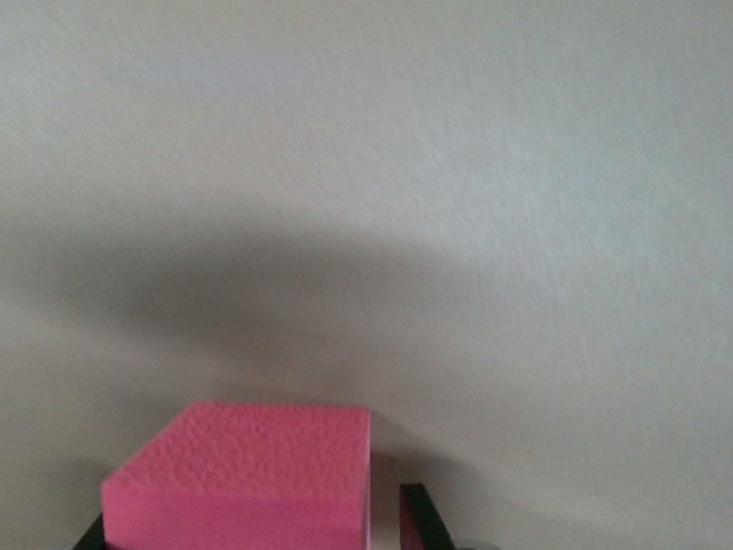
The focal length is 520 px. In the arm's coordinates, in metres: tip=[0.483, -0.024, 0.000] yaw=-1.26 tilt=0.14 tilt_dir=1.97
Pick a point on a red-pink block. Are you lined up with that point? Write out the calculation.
Red-pink block: at (245, 511)
Spot straight below the gripper: (274, 499)
Offset right in the image ≈ 0.004 m
Offset up in the image ≈ 0.024 m, after correcting for the viewing angle (in raw pixels, the point is below the landing spot)
Image right, in the arm's axes = (cos(yaw), sin(yaw)) = (cos(-1.26), sin(-1.26)) = (0.306, -0.952)
Image up, in the arm's axes = (-sin(yaw), cos(yaw)) = (0.952, 0.306)
Move = offset right × image right + offset up × image up = 0.004 × (0.306, -0.952) + 0.024 × (0.952, 0.306) = (0.024, 0.004) m
New position = tip + move = (0.483, -0.024) + (0.024, 0.004) = (0.507, -0.020) m
Length of the move = √(0.024² + 0.004²) = 0.024 m
Lined up (within 0.02 m)? 0.024 ≥ 0.02, so no
